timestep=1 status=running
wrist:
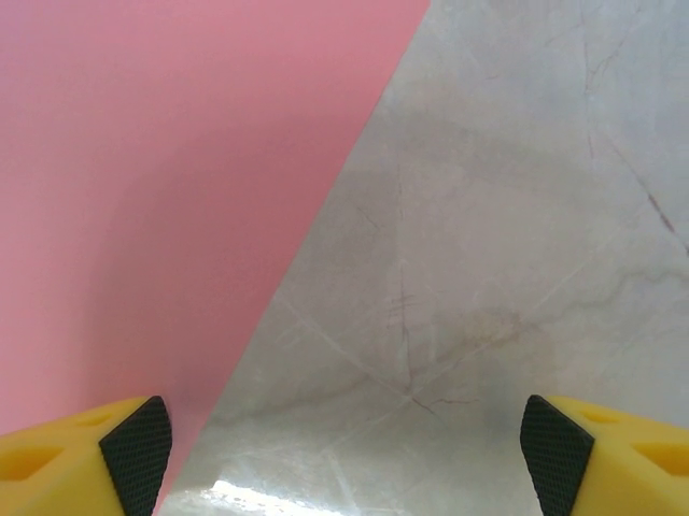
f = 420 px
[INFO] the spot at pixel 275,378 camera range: 9.4 centimetres
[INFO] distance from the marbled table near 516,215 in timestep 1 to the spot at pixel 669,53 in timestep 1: 4.7 centimetres
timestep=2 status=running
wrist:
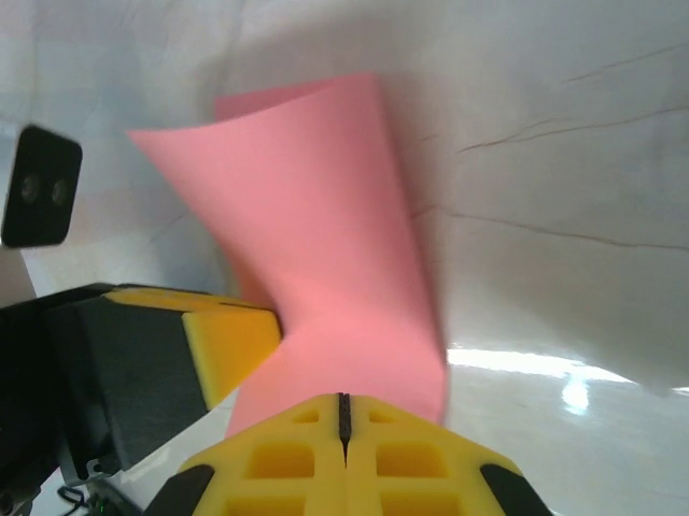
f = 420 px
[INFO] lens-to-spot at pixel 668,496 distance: 9.4 centimetres
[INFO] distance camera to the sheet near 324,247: 13.3 centimetres
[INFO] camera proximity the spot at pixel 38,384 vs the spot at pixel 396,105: The spot at pixel 396,105
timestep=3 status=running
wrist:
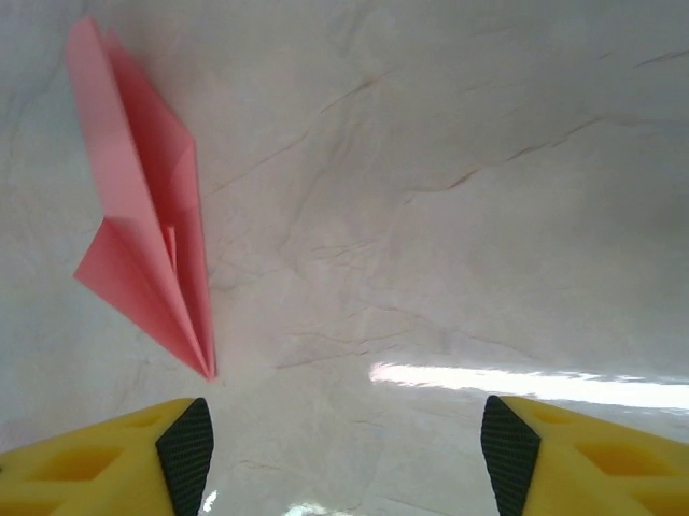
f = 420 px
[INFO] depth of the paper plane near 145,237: 25.9 centimetres
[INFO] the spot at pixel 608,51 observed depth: 12.4 centimetres
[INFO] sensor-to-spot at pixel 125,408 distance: 32.2 centimetres
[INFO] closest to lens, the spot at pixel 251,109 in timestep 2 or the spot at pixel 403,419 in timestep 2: The spot at pixel 403,419 in timestep 2
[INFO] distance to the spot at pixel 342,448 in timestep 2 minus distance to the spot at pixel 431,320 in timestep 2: -5.5 centimetres
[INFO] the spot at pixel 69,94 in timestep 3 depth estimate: 28.2 centimetres
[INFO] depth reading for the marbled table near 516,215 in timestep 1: 9.2 centimetres
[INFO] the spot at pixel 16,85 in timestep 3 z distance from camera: 31.9 centimetres
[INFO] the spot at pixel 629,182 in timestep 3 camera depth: 12.7 centimetres
